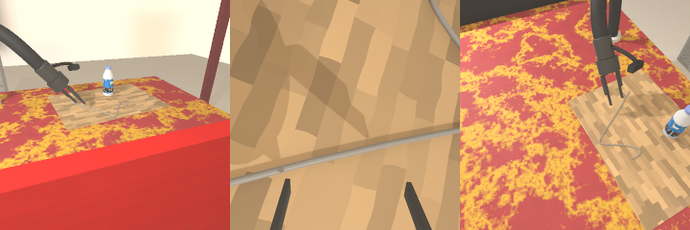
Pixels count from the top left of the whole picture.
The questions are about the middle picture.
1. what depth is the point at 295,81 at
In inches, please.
6.9 in.
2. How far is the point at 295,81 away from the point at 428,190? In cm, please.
13.4 cm.
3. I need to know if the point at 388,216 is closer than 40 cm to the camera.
Yes.
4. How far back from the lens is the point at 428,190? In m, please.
0.188 m.
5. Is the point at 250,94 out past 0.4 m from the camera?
No.
